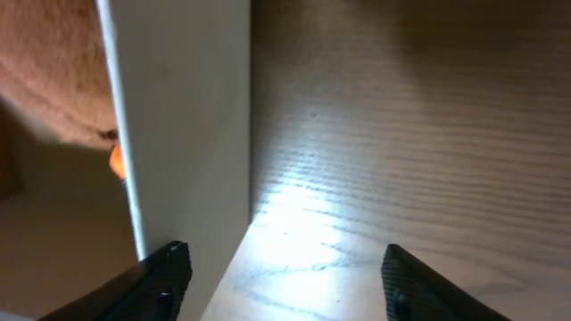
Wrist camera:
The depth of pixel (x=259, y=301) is 219 millimetres.
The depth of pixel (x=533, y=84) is 134 millimetres.
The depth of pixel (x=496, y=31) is 130 millimetres.
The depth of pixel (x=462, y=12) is 130 millimetres.
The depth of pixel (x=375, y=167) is 164 millimetres.
